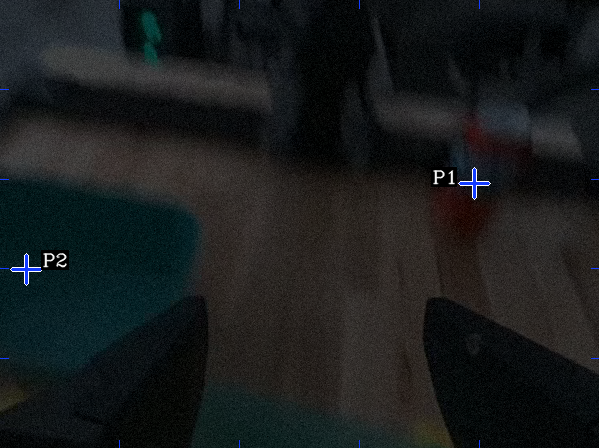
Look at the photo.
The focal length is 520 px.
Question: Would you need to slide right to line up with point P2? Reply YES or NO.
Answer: NO

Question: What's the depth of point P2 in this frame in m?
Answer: 0.44

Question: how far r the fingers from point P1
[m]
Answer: 0.42

